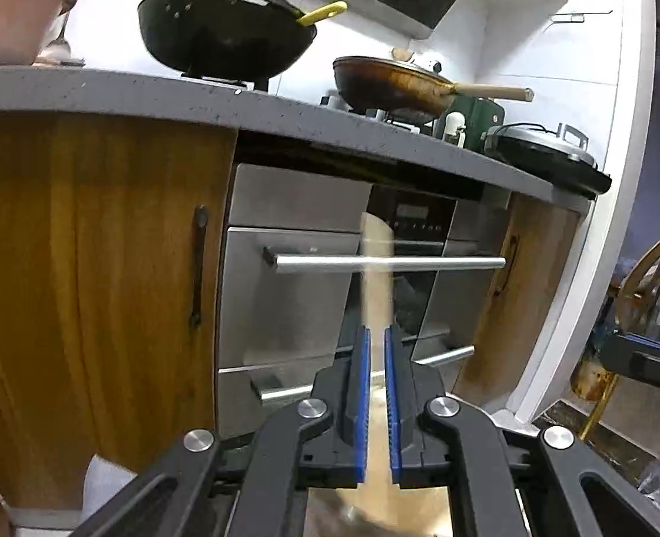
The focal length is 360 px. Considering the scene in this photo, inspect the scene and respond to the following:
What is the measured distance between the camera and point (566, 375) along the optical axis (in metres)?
1.121

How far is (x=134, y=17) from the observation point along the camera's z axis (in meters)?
0.644

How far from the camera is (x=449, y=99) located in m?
0.750

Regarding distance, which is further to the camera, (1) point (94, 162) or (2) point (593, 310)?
(2) point (593, 310)

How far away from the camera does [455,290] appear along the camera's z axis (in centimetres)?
69.9

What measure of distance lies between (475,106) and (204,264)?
40.40 inches

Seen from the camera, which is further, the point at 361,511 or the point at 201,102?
the point at 201,102

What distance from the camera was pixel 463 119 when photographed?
3.357 feet

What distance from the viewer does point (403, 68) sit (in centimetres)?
68.1

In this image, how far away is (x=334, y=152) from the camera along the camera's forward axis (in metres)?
0.490

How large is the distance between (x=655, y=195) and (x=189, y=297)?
3648mm

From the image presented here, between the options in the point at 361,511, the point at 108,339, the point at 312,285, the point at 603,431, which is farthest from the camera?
the point at 603,431

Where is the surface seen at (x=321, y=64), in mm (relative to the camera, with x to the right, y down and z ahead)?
(-40, -593, 945)

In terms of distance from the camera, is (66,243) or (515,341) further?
(515,341)

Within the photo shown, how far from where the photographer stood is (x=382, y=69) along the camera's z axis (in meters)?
0.692

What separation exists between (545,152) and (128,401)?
962 mm

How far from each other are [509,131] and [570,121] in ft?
1.184

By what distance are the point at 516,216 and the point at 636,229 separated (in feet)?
9.641

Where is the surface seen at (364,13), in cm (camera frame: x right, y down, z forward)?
(8.2, -78.1, 91.3)

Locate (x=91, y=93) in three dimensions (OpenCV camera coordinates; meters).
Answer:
(-0.239, -0.162, 0.267)

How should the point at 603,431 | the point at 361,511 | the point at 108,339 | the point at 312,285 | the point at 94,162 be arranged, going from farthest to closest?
the point at 603,431
the point at 312,285
the point at 108,339
the point at 94,162
the point at 361,511

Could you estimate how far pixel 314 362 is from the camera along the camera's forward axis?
0.579 m

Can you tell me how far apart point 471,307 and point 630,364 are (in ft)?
2.159
